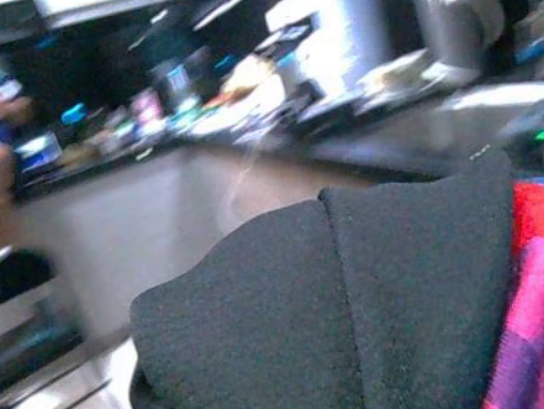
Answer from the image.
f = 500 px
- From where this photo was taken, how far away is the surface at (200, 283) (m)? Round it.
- Estimated at 0.08 meters.
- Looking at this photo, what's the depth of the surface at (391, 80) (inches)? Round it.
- It's 51 inches away.
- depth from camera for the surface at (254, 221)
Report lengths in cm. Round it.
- Somewhere near 9 centimeters.
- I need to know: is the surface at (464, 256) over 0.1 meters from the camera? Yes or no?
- No.
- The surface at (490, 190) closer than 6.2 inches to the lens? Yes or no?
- Yes.
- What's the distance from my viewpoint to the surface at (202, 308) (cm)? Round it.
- About 7 centimeters.
